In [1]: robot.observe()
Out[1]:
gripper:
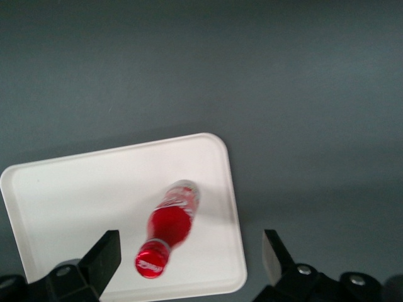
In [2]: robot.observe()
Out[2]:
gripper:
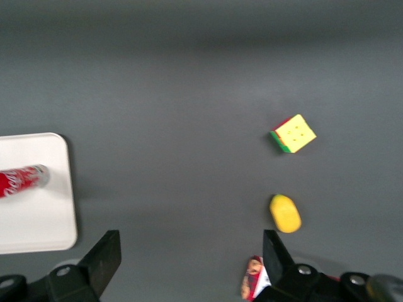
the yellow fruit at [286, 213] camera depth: 45cm
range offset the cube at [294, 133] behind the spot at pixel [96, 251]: 33cm
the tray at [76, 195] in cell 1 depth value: 34cm
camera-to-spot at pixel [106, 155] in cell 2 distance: 50cm
